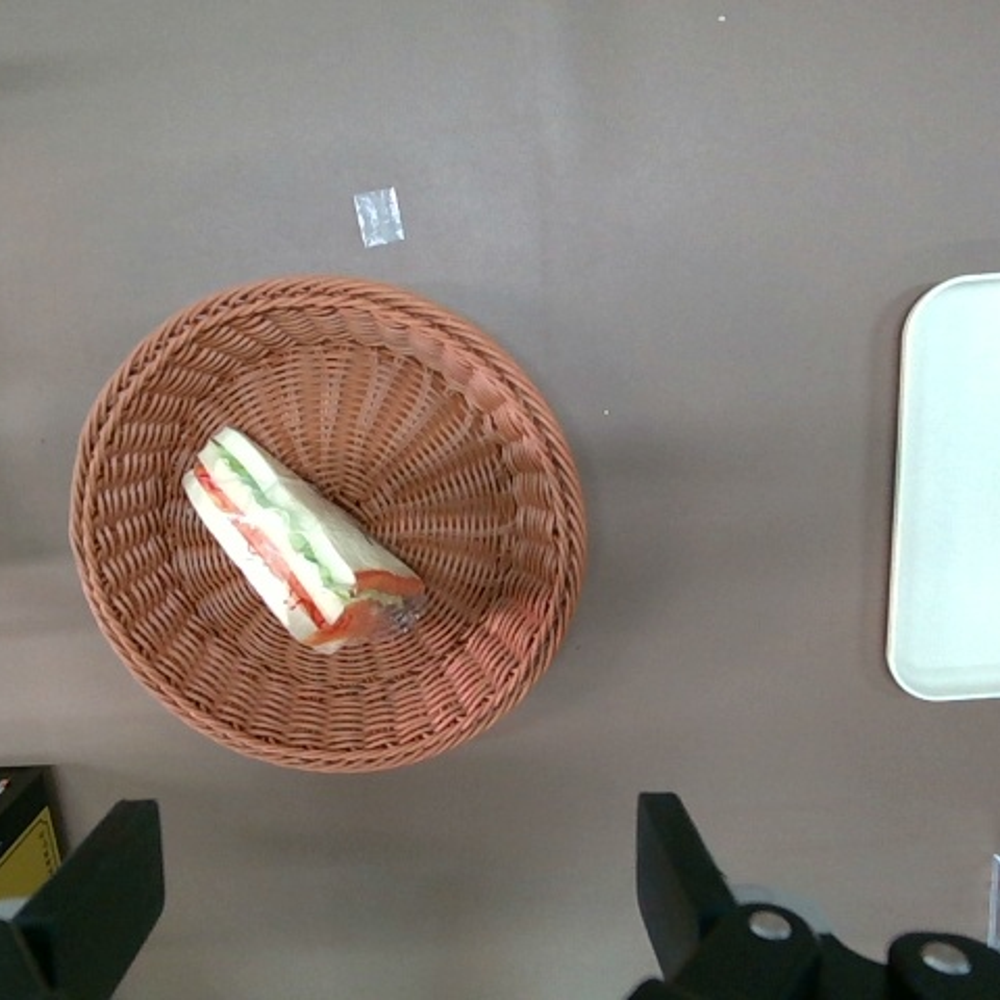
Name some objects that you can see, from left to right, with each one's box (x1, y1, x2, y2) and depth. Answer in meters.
brown wicker basket: [71, 277, 585, 771], 0.483 m
wrapped sandwich: [183, 427, 425, 652], 0.404 m

